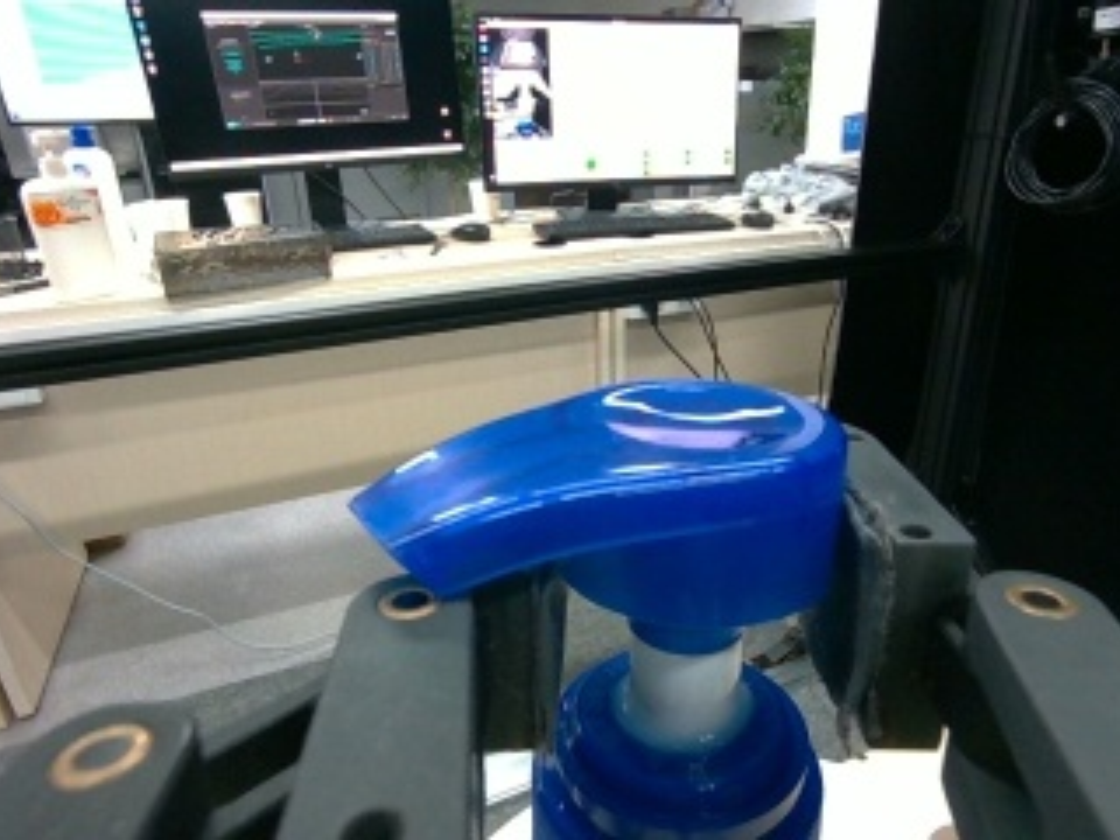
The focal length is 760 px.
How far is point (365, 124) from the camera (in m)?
1.611
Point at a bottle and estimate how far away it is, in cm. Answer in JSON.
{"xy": [61, 201], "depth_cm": 111.3}
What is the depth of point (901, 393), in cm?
139.6
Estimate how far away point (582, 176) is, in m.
1.735
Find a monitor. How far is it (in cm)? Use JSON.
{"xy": [607, 96], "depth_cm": 167.8}
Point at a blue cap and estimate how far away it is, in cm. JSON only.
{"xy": [659, 484], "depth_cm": 7.4}
